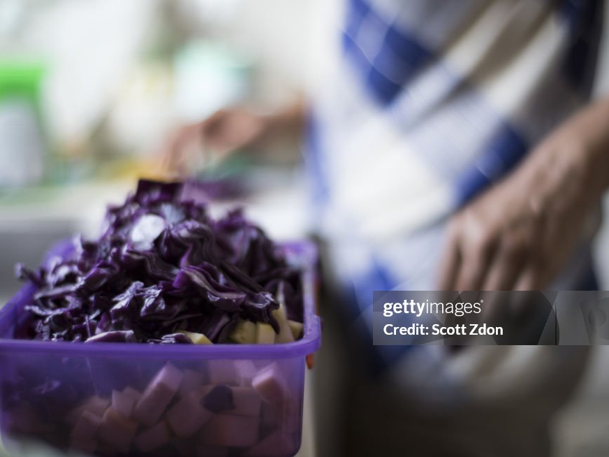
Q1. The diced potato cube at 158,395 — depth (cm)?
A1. About 47.1cm from the camera.

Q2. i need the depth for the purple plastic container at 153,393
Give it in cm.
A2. About 47.1cm.

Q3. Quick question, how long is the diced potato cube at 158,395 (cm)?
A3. 3.1cm, roughly.

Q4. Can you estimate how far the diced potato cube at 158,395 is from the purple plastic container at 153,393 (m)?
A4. Looks like 0.002m.

